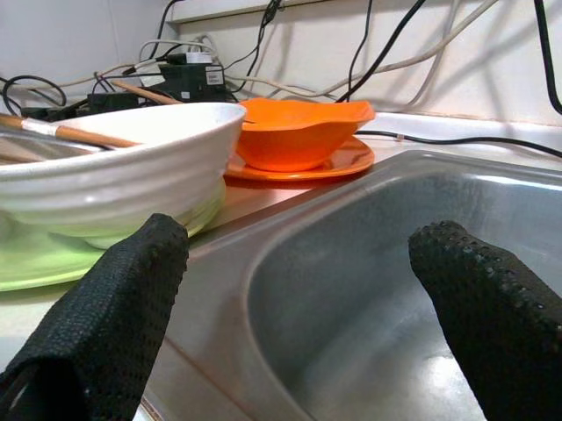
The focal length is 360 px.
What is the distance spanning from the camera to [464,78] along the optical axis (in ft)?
1.527

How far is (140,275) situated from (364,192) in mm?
288

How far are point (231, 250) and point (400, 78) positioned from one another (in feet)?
1.382

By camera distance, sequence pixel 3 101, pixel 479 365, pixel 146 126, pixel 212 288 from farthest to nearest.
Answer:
pixel 3 101 → pixel 146 126 → pixel 212 288 → pixel 479 365

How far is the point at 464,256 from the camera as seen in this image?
79 millimetres

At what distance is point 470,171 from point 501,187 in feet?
0.114

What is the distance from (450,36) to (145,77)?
21.67 inches

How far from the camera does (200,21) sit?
78.7 centimetres

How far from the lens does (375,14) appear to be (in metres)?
0.512

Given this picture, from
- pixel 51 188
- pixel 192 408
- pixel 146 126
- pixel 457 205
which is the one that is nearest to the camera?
pixel 192 408

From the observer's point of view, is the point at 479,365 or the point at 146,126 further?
the point at 146,126

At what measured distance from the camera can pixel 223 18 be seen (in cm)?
73.5

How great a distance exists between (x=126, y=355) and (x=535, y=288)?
3.02 inches

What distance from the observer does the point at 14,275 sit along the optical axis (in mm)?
164

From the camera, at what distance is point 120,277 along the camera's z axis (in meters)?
0.067

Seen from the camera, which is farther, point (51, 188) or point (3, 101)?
point (3, 101)

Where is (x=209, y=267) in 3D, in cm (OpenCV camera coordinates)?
(-4.1, 3.5, 20.1)

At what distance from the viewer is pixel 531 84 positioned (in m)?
0.418

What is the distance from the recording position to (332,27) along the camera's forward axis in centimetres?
56.6

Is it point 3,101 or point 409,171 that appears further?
point 3,101

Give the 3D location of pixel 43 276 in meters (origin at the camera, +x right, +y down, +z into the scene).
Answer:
(-0.108, 0.032, 0.160)

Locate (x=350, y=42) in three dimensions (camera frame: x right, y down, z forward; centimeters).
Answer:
(10.9, -25.5, 54.5)

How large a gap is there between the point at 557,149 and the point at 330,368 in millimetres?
360
